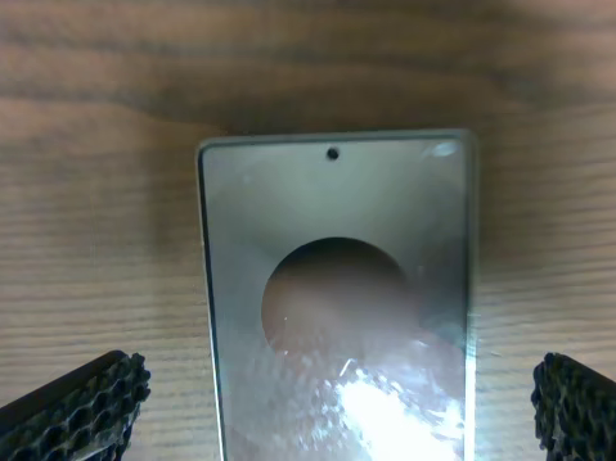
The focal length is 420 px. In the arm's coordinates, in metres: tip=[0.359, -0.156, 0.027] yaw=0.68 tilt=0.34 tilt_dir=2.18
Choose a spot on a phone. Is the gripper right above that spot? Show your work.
Phone: pixel (337, 281)
Where the gripper would land: (334, 340)
Gap right in the image ~ 0.000 m
Gap up in the image ~ 0.016 m
Image right, in the arm's axes = (cos(yaw), sin(yaw)) = (cos(0.68), sin(0.68)) = (0.778, 0.629)
Image up, in the arm's axes = (-sin(yaw), cos(yaw)) = (-0.629, 0.778)
Move = gap right * image right + gap up * image up = 0.000 * (0.778, 0.629) + 0.016 * (-0.629, 0.778) = (-0.010, 0.012) m
Goal = tip + move = (0.359, -0.156) + (-0.010, 0.012) = (0.349, -0.144) m
Distance to move = sqrt((-0.010)**2 + 0.012**2) = 0.016 m
Lined up (within 0.02 m)? 0.016 < 0.02, so yes
